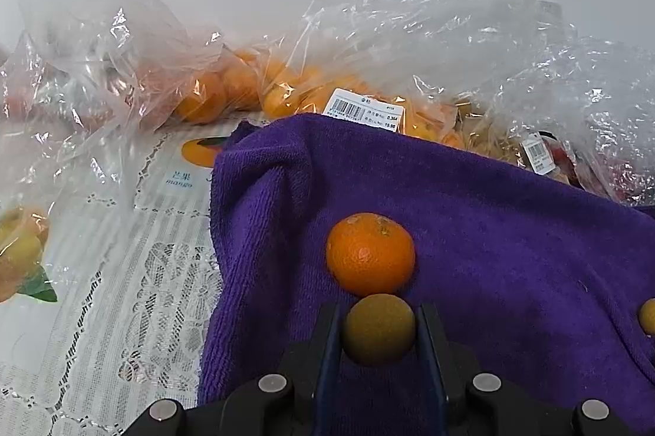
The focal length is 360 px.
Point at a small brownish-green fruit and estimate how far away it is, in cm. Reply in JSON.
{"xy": [378, 335], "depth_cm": 11.0}
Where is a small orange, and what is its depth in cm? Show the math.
Pixel: (368, 253)
Endpoints: (325, 254), (414, 254)
Span in pixels = 414 - 325 = 89 px
Real span ≈ 4.0 cm
Distance = focal length * real span / span in pixels = 360 * 4.0 / 89 = 16.2 cm
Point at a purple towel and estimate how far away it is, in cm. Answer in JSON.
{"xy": [535, 271], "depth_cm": 21.9}
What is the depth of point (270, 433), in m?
0.065
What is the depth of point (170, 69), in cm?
20.1
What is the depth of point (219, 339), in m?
0.102
